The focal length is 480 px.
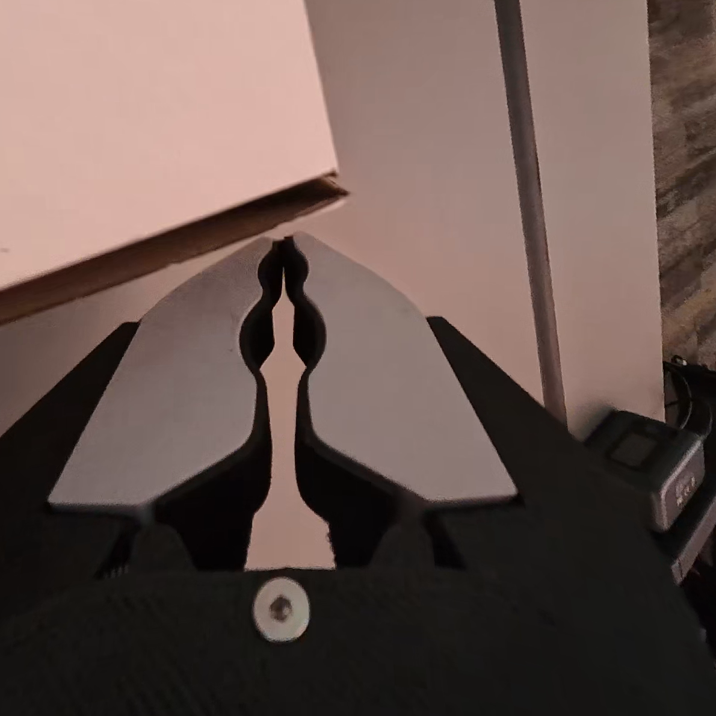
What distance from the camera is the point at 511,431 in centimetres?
8.0

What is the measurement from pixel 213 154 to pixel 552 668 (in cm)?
8.2

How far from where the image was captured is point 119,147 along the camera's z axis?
2.64 inches

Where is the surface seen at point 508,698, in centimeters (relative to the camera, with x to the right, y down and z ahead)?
(1.3, 2.9, 5.3)

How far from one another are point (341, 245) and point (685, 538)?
1.138ft

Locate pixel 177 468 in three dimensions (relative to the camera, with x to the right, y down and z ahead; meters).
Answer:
(-0.026, 0.015, 0.069)

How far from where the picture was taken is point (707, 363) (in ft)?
8.560

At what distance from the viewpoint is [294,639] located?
0.177ft

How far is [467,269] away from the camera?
0.999 feet

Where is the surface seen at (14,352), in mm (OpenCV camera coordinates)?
(-124, -3, 161)

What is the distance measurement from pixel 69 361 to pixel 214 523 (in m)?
0.135

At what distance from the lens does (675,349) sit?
7.770ft

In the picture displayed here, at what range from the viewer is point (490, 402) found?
8.4cm

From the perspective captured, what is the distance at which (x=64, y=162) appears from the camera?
6.2cm

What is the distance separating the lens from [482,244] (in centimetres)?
30.7
